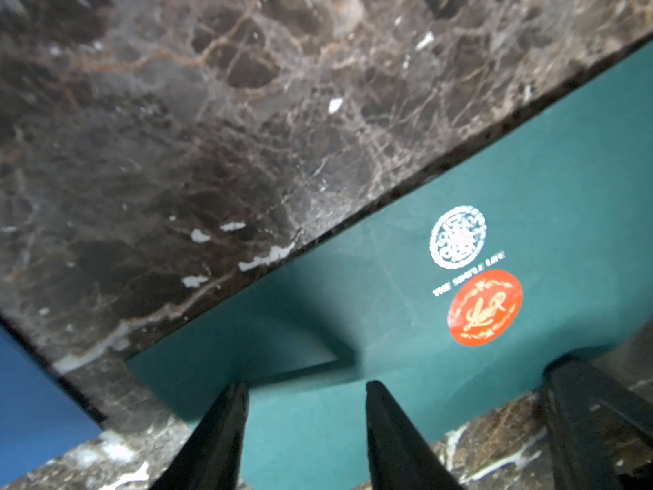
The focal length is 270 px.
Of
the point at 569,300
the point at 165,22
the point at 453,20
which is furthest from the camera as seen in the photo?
the point at 569,300

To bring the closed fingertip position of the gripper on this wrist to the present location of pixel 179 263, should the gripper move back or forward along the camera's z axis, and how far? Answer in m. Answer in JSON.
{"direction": "back", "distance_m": 0.022}

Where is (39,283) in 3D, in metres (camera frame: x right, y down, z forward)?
(-0.075, 0.009, 0.064)

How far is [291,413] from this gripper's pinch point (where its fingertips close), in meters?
0.013

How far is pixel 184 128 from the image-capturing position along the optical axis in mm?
64

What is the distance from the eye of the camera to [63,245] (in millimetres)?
63

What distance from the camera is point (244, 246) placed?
79 millimetres

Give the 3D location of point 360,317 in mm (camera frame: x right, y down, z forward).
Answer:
(11, 23, 98)

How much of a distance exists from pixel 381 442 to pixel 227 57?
0.104 meters

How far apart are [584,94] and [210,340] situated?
0.141 meters

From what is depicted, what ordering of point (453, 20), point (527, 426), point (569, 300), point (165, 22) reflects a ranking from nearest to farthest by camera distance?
point (165, 22) → point (453, 20) → point (569, 300) → point (527, 426)

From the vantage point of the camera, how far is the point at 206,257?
0.076 metres

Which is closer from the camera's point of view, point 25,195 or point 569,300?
point 25,195

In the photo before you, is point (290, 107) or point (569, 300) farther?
point (569, 300)

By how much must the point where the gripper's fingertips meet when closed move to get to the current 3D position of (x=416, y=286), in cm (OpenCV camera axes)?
(4.1, -3.5, 0.4)

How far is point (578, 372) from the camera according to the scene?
0.131m

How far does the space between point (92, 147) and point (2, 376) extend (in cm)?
6.5

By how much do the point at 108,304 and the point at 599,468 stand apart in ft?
0.603

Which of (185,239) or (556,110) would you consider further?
(556,110)

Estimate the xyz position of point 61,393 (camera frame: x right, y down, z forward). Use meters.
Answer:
(-0.078, 0.041, 0.074)

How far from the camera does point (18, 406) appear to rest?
0.071 meters

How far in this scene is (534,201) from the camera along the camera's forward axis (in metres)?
0.103

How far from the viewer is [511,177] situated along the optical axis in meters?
0.098

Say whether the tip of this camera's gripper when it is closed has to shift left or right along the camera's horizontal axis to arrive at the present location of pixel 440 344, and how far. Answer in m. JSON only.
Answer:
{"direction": "right", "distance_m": 0.053}

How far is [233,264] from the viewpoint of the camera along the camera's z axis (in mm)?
79

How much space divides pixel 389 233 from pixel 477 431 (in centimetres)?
12.1

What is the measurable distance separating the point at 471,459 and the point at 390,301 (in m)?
0.117
